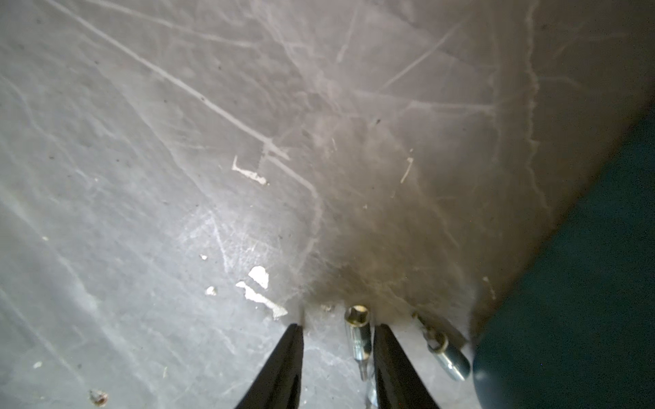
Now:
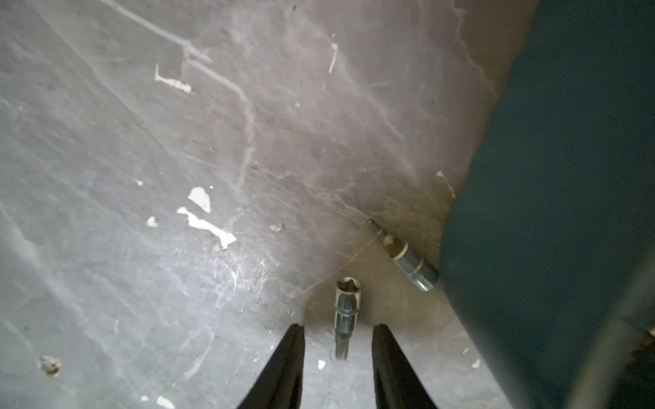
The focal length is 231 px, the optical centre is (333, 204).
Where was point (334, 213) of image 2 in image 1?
[382, 300]
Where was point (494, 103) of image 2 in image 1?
[548, 226]
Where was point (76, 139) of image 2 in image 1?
[148, 213]
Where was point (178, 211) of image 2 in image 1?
[237, 284]
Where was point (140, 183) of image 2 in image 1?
[204, 257]
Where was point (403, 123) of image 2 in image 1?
[461, 233]
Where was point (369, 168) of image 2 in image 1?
[422, 267]
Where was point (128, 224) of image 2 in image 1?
[187, 290]
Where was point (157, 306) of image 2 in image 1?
[204, 360]
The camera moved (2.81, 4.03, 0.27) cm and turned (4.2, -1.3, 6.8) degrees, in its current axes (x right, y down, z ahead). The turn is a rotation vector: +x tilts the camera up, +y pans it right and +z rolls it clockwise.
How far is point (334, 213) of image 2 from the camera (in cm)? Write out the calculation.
In image 1: (382, 300)
Lens distortion: small
Without the rotation = (382, 300) rotated by (-4.2, 1.3, -6.8) degrees = (402, 314)
Parallax in y = 314 - 213 = 101 px
Pixels from centre = 314 - 204 = 110 px
Depth = (focal length * move down - pixels from centre * move ahead) / parallax = (231 * 4.03 - 110 * 0.27) / 101 = (930.93 - 29.7) / 101 = 901.23 / 101 = 8.9 cm
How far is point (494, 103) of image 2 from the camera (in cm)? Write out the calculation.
In image 1: (548, 226)
Lens distortion: small
Without the rotation = (548, 226) rotated by (-4.2, 1.3, -6.8) degrees = (561, 217)
Parallax in y = 217 - 103 = 114 px
Pixels from centre = 217 - 204 = 13 px
Depth = (focal length * move down - pixels from centre * move ahead) / parallax = (231 * 4.03 - 13 * 0.27) / 114 = (930.93 - 3.51) / 114 = 927.42 / 114 = 8.1 cm
